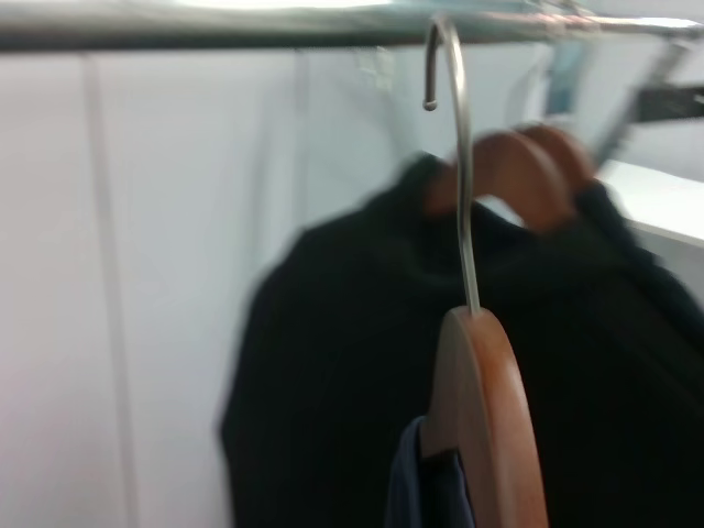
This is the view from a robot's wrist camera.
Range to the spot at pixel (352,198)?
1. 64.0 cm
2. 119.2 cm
2
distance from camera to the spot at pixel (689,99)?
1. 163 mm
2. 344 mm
2
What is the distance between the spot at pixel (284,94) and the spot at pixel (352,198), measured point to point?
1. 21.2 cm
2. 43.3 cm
1
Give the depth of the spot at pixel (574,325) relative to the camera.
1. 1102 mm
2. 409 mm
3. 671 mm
2
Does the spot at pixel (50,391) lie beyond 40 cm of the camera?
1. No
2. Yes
2
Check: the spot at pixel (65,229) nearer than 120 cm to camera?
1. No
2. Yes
2
